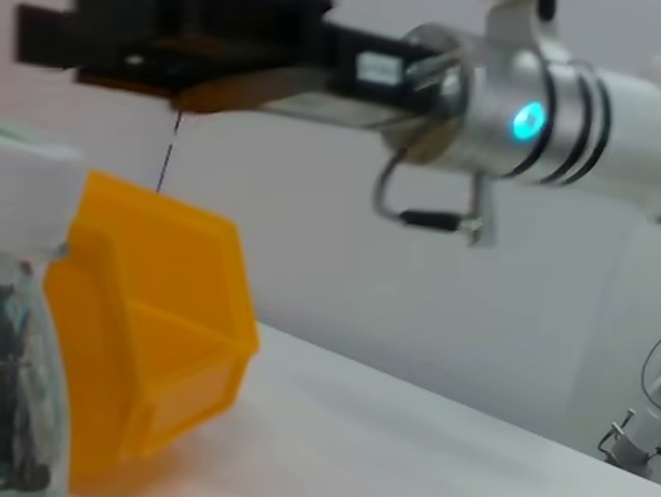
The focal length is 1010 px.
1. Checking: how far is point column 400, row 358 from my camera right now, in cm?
Somewhere near 86.9 centimeters.
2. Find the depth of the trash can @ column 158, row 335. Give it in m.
It's roughly 0.547 meters from the lens.
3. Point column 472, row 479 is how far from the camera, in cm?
63.4 centimeters from the camera.
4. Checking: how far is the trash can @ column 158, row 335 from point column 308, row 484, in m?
I get 0.115 meters.
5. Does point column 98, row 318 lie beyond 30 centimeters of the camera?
yes
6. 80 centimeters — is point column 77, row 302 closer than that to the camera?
yes
